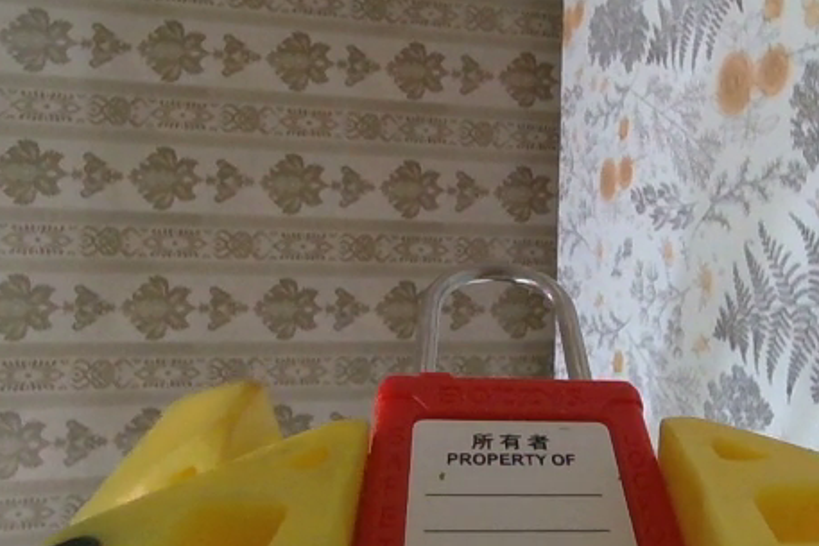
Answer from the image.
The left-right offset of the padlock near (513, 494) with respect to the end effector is 1 mm left.
